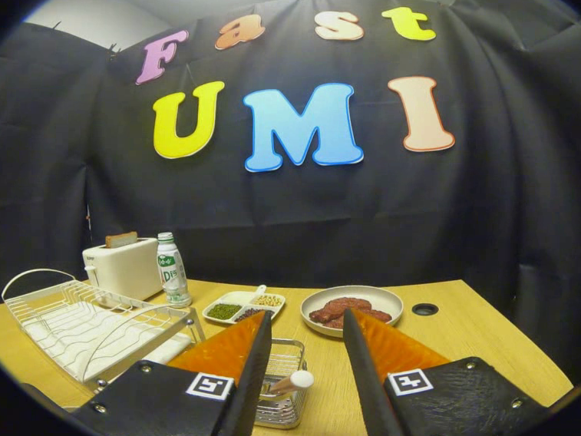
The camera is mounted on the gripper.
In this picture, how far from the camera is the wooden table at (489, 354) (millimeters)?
222 mm.
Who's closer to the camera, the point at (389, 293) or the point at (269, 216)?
The point at (389, 293).
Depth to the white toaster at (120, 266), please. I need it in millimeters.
458 mm.
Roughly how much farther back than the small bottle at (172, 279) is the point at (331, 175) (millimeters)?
189 mm.
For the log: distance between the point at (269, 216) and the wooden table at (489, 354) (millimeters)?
654 mm.
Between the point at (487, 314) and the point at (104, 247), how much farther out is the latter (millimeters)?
155 mm.
